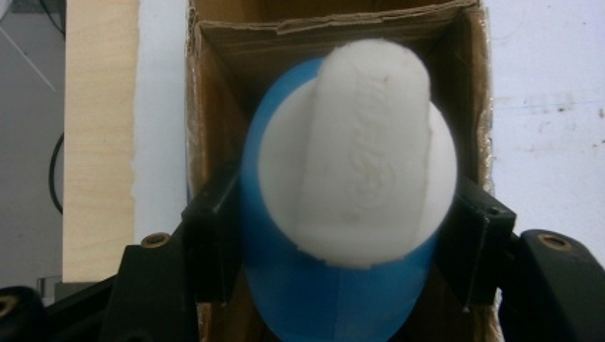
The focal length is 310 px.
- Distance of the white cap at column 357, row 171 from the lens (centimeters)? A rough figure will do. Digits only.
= 7
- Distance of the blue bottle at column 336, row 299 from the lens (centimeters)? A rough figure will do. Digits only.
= 8
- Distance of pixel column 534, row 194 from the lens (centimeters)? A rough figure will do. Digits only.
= 25
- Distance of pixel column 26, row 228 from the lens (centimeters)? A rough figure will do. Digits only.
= 100
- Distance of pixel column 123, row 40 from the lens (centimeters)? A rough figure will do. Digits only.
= 30
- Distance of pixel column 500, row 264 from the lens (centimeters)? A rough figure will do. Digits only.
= 7
